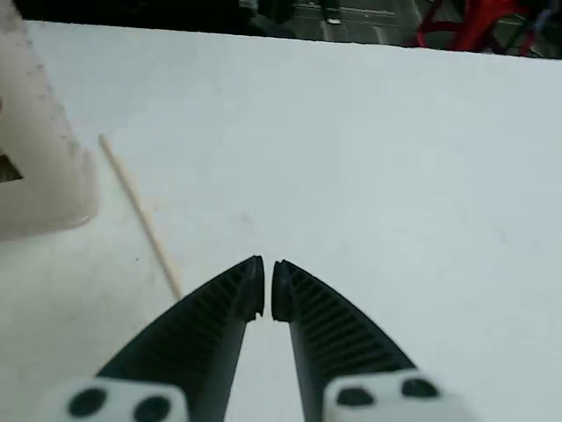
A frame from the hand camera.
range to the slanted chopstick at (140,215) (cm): 28.7
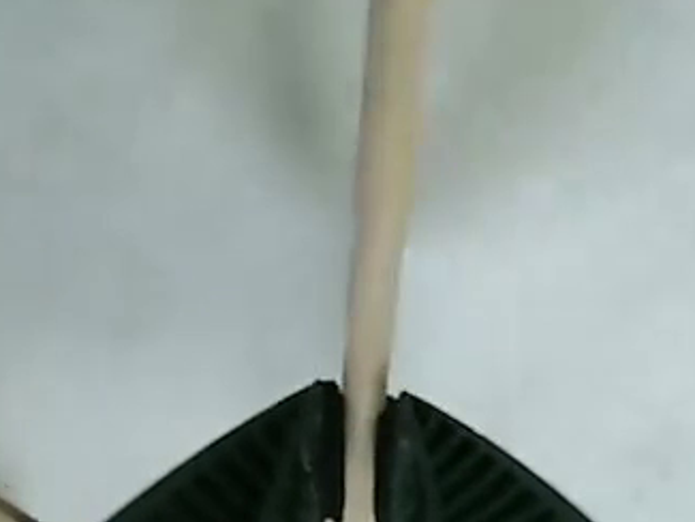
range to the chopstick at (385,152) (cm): 13.2
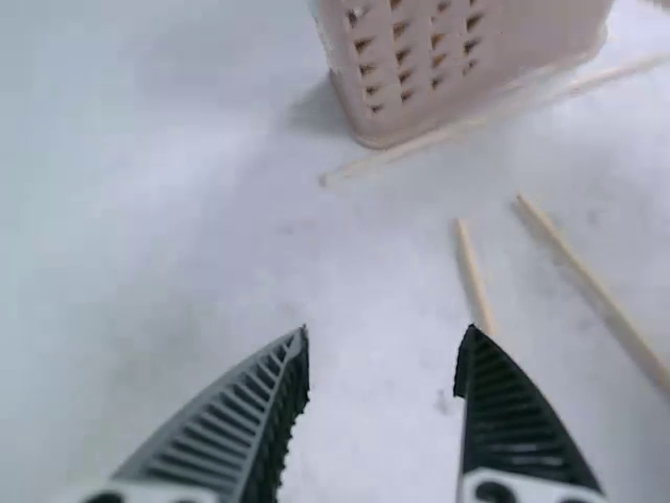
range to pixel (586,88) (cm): 24.3
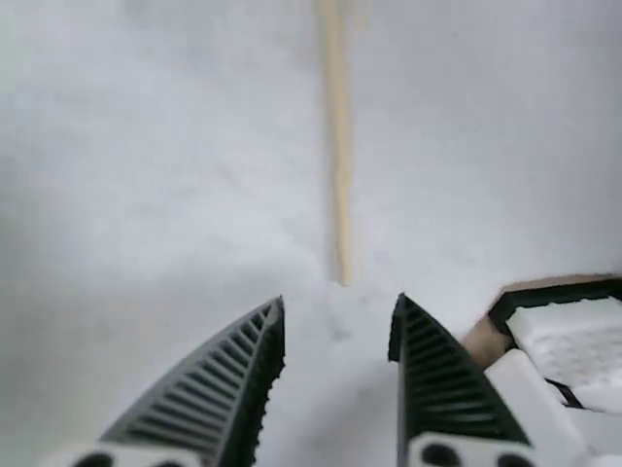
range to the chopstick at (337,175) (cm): 15.9
